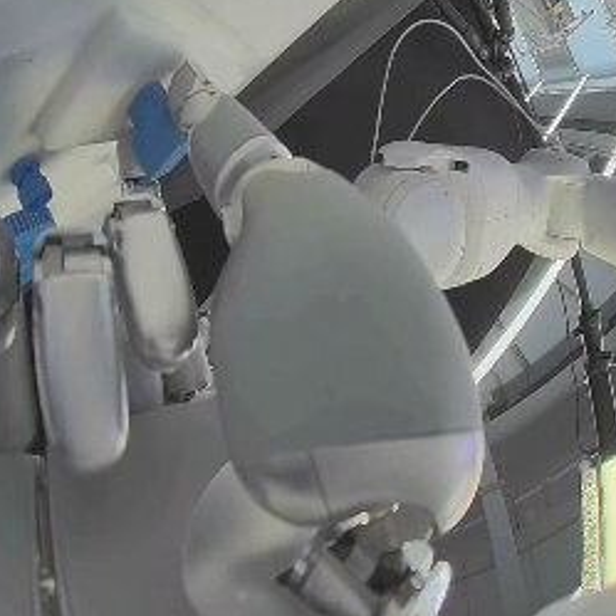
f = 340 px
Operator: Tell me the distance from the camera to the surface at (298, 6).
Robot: 14.2cm
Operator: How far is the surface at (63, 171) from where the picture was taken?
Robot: 12.2cm
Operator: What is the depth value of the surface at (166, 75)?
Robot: 10.8cm
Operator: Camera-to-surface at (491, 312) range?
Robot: 137.3cm
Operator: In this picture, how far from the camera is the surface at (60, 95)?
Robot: 7.3cm
